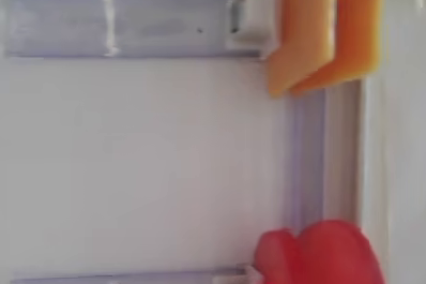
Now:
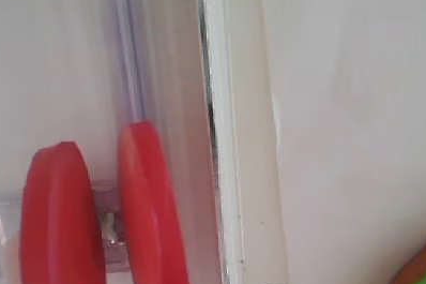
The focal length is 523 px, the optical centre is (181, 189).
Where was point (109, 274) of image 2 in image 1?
out of view
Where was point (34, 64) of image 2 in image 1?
[236, 182]
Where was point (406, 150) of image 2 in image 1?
out of view
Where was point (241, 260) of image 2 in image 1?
out of view
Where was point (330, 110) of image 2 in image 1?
[422, 227]
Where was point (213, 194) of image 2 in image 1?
hidden
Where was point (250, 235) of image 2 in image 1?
out of view
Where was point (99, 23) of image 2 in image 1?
[280, 159]
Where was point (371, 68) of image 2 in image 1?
out of view
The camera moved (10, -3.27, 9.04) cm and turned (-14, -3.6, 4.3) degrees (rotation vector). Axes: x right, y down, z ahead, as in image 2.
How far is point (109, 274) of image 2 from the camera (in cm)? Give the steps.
Match in image 1: out of view, so can't triangulate
Depth by eye ≈ 21.8 cm
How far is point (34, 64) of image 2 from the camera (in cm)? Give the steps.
Match in image 1: (236, 182)
Lens distortion: small
Corrected for the turn = (236, 182) rotated by (14, 3.6, -4.3) degrees = (267, 45)
Disparity in x = 267 - 34 = 233 px
Pixels from centre = 267 - 181 = 86 px
Depth = (focal length × move right - pixels from centre × move ahead) / disparity = (523 × 10 - 86 × 9.04) / 233 = (5230 - 777.44) / 233 = 4452.56 / 233 = 19.1 cm
